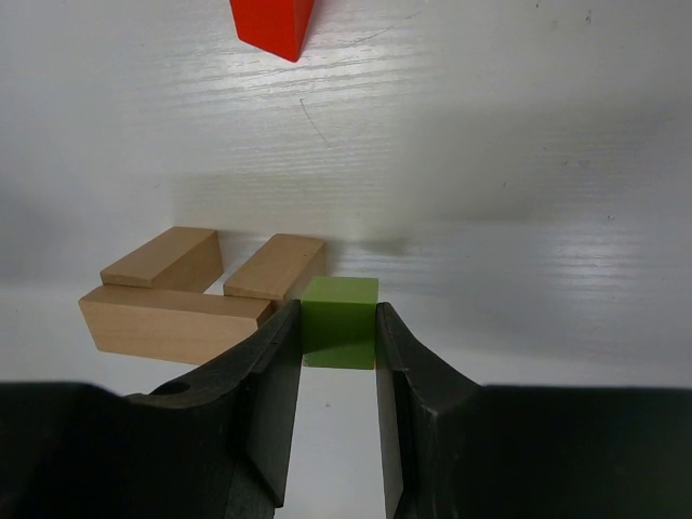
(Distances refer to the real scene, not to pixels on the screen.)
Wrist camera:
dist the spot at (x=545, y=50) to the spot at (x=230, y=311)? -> 5.5 inches.
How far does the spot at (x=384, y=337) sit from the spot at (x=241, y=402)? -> 1.9 inches.
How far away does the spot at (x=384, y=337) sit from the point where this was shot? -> 4.3 inches.
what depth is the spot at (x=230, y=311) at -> 5.8 inches.
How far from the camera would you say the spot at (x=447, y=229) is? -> 7.0 inches.
